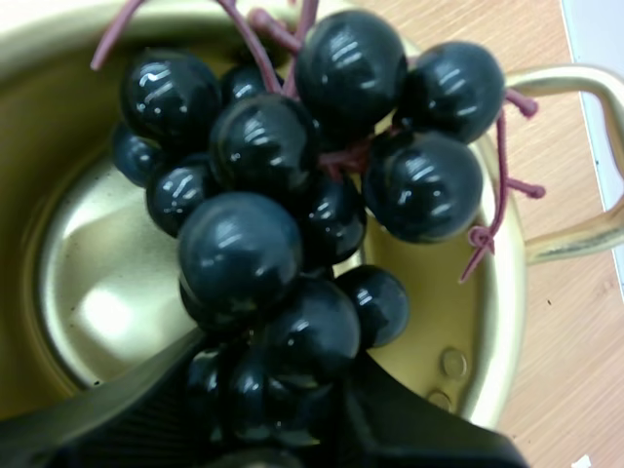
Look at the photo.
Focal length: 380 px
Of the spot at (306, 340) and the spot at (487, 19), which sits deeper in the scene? the spot at (487, 19)
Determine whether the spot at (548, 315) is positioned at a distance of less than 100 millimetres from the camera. no
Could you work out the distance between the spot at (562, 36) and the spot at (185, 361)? around 221 millimetres
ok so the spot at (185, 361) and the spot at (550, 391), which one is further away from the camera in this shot the spot at (550, 391)
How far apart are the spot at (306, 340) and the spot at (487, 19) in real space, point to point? around 175 millimetres
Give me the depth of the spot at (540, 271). around 204 millimetres
